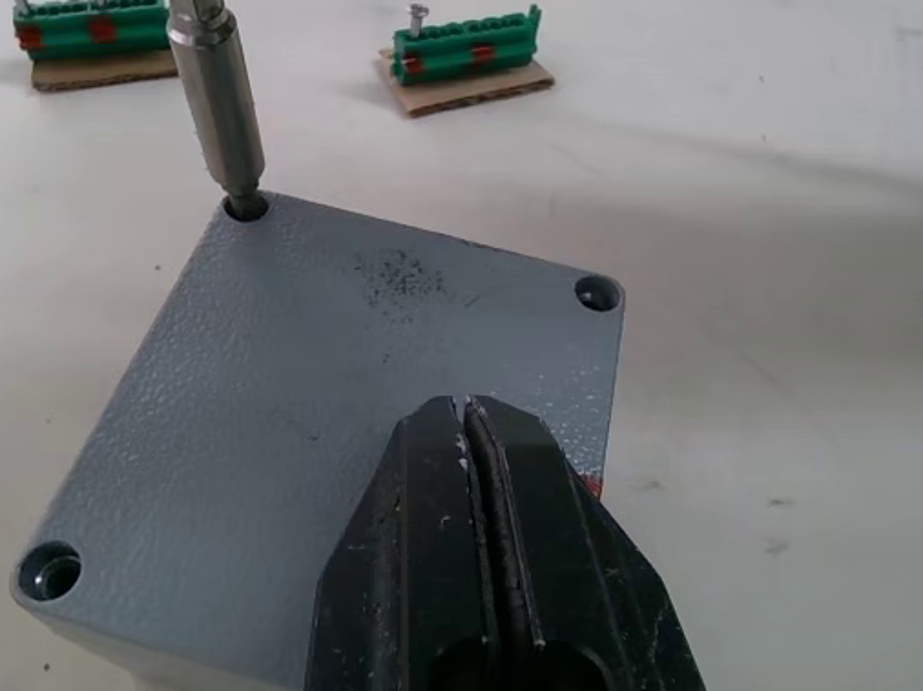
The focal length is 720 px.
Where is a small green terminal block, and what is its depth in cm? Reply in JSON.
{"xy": [455, 50], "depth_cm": 21.8}
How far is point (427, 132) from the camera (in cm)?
21.5
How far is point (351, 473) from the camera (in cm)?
10.1
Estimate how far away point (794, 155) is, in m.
0.221
